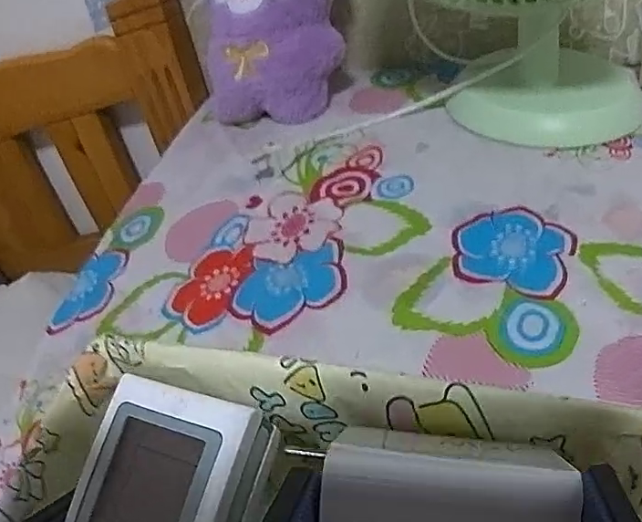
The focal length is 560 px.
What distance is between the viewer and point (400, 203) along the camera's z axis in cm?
37.5

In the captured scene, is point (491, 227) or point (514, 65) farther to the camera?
point (514, 65)

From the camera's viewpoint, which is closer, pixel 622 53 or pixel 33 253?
pixel 622 53

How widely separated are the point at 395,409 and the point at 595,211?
244 millimetres

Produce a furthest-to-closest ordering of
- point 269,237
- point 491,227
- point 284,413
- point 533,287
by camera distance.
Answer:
point 269,237 > point 491,227 > point 533,287 > point 284,413

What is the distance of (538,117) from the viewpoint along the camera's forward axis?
393 millimetres

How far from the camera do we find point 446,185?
0.38 meters

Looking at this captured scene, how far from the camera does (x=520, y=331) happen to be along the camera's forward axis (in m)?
0.27

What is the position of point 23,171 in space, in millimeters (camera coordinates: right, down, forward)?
(-437, -140, 729)

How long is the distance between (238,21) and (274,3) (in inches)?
1.37

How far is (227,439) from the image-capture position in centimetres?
13.3

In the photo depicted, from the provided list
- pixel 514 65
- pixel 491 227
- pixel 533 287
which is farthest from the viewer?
pixel 514 65

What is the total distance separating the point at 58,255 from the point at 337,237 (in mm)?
631

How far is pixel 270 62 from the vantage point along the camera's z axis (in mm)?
473

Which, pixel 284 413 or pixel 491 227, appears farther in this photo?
pixel 491 227

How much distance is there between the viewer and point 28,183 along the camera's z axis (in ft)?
2.45

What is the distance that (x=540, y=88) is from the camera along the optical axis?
421mm

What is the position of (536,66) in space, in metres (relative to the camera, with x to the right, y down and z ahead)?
(0.166, -0.163, 0.414)

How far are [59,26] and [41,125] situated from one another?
130 millimetres

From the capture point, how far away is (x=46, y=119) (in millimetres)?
651

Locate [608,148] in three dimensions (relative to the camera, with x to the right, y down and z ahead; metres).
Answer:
(0.211, -0.091, 0.378)

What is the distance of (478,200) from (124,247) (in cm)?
26.6

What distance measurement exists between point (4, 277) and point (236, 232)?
0.71 m
